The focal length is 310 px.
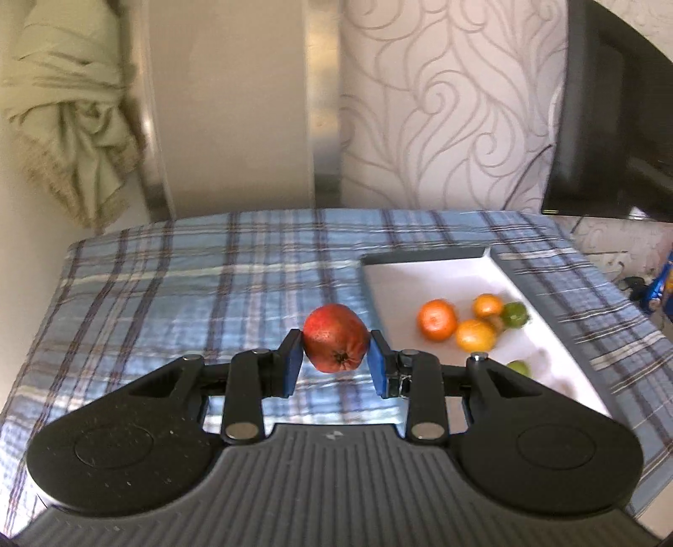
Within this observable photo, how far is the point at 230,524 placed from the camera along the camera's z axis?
3.5 cm

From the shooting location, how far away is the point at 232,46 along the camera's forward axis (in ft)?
1.341

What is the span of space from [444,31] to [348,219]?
1.364 feet

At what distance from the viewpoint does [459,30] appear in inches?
17.52

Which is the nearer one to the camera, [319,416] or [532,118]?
[319,416]

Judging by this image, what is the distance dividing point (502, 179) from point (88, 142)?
32.66 inches

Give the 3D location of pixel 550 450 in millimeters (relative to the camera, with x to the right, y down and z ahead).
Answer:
(46, 40, 47)

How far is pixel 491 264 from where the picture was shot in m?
0.360

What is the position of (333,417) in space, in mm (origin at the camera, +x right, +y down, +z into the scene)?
(-2, 122, 231)

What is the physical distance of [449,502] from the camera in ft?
0.132

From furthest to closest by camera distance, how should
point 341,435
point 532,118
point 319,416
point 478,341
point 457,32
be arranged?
1. point 532,118
2. point 457,32
3. point 478,341
4. point 319,416
5. point 341,435

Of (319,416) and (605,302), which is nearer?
(319,416)

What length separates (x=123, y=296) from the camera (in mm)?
351

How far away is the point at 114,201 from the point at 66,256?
0.450 ft

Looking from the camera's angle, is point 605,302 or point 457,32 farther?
point 457,32

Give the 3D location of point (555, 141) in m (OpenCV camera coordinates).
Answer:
(0.458, -0.257, 0.500)

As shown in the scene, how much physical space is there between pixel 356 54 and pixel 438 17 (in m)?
0.184

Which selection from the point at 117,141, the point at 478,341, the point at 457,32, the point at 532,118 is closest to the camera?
the point at 478,341

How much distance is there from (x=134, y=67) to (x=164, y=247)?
1.113ft

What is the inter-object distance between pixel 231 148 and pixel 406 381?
1.707 feet

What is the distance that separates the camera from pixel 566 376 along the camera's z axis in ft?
0.735

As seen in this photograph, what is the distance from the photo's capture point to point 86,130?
359mm

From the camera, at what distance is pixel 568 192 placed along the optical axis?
56.0 centimetres
